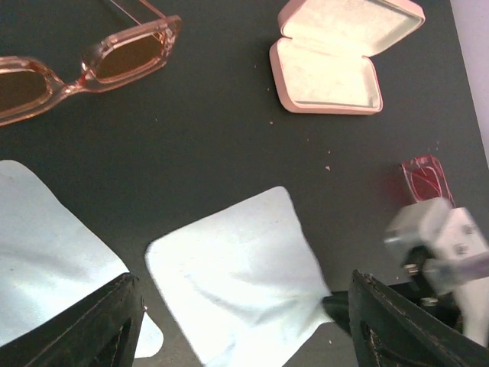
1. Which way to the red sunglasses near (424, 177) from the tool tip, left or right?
Right, judging by the image.
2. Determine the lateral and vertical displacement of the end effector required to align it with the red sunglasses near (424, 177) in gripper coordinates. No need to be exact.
The in-plane displacement from the gripper axis to the red sunglasses near (424, 177) amounts to 0.22 m right and 0.08 m down.
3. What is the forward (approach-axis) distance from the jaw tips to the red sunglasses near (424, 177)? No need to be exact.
Roughly 0.28 m.
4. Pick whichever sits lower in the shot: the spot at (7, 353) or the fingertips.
The spot at (7, 353) is lower in the shot.
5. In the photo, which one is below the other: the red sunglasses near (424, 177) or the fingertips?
In the photo, the fingertips are below the red sunglasses near (424, 177).
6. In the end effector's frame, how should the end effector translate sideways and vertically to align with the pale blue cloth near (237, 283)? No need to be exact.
It's 0.01 m left and 0.09 m down in the gripper's frame.
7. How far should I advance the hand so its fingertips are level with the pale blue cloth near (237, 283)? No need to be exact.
Estimated 0.10 m.
